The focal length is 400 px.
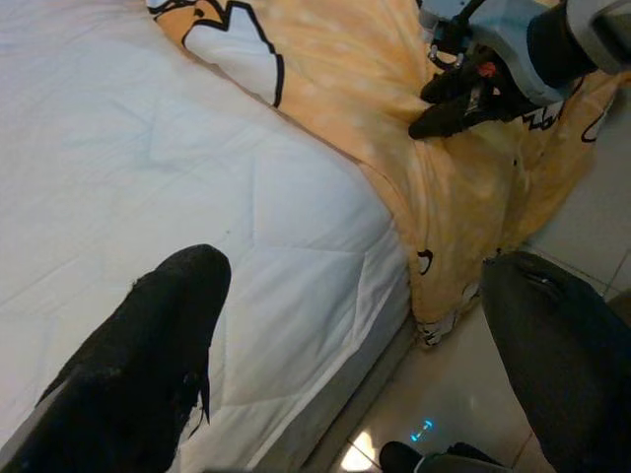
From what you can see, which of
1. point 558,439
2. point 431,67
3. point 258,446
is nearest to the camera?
point 558,439

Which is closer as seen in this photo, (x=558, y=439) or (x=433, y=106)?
(x=558, y=439)

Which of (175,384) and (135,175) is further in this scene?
(135,175)

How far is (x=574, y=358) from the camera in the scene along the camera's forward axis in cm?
6.7

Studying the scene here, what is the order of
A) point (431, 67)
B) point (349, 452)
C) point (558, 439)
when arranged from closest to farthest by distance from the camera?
point (558, 439), point (431, 67), point (349, 452)

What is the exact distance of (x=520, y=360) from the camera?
0.081 m

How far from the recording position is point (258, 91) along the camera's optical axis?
1.124ft

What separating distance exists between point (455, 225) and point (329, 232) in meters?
0.143

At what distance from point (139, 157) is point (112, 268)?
9.9cm

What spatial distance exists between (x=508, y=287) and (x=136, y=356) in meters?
0.074

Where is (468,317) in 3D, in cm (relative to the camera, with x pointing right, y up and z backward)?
(30.7, -16.4, -83.0)

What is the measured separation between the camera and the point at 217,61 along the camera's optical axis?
1.165ft

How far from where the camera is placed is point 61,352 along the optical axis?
269 mm

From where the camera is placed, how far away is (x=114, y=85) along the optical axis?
1.237ft

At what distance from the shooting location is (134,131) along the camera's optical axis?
34.7cm

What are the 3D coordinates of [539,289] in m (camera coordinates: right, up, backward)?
(0.043, -0.010, -0.078)

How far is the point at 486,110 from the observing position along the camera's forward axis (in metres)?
0.280

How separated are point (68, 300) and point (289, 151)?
194 mm

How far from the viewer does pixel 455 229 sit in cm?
38.3

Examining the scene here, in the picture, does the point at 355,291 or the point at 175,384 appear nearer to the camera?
the point at 175,384

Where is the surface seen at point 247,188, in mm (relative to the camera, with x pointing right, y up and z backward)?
(-55, 38, -310)

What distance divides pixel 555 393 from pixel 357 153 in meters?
0.265

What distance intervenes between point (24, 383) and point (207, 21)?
313mm
